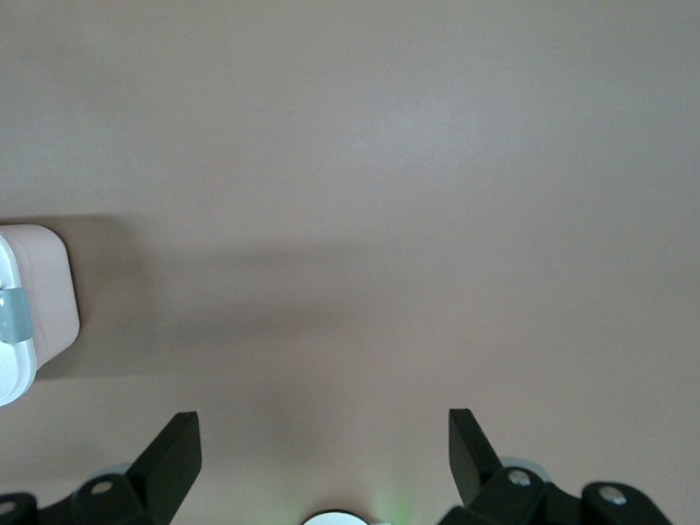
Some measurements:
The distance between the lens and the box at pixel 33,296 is 21 in.
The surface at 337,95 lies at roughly 23 in from the camera.
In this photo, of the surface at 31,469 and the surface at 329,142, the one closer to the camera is the surface at 329,142.
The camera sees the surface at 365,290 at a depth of 25 in.
